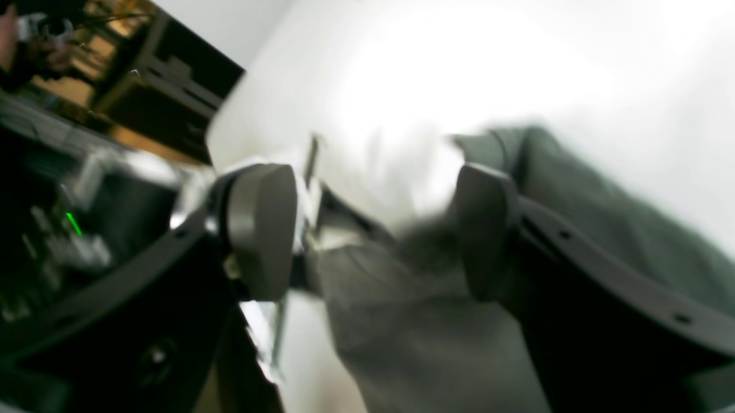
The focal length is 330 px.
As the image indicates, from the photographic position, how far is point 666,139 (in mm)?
197

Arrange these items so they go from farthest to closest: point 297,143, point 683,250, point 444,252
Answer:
point 297,143, point 444,252, point 683,250

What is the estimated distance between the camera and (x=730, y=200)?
16.9cm

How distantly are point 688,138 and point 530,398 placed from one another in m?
0.184

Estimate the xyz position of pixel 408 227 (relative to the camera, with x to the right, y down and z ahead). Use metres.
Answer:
(0.037, 0.019, 0.293)

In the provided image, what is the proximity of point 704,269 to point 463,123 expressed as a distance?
19.2 centimetres

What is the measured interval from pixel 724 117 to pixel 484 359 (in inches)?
8.10

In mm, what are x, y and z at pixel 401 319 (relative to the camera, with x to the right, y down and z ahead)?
(28, 91, 263)

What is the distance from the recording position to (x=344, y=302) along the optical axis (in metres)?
0.298

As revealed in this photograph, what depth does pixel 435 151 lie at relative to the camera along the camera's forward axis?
30.4cm

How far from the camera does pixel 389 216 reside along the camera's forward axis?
31.2cm

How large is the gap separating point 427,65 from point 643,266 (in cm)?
27.0

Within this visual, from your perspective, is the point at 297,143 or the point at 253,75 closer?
the point at 297,143

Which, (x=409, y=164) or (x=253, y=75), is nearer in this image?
(x=409, y=164)

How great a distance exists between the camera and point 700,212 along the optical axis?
0.175 m

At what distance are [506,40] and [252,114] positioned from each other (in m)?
0.441

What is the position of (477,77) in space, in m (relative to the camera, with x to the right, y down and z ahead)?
(0.104, -0.122, 0.304)

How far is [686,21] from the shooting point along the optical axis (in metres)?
0.211

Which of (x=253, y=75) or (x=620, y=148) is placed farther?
(x=253, y=75)

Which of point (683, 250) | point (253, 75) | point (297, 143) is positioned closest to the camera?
point (683, 250)

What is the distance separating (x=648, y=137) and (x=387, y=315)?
222 millimetres

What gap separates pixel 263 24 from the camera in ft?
2.322

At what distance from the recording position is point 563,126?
0.782 feet
